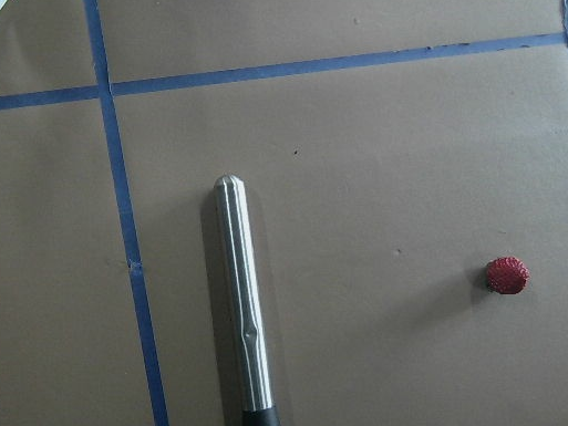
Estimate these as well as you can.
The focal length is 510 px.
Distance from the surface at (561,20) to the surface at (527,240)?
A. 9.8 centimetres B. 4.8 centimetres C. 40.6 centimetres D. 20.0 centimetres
D
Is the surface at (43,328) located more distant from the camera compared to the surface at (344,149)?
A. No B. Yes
A
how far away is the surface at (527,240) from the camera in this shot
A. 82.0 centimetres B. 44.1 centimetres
B
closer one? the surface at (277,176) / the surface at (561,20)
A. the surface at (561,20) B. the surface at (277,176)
B
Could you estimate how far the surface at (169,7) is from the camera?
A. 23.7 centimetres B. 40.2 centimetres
B
